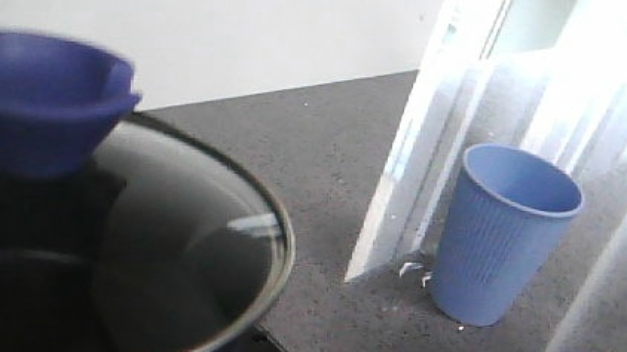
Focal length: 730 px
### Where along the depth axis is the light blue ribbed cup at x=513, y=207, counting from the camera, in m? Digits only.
0.43

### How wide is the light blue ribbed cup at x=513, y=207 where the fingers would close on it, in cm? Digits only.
7

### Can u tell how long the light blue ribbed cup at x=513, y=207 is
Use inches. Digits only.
5

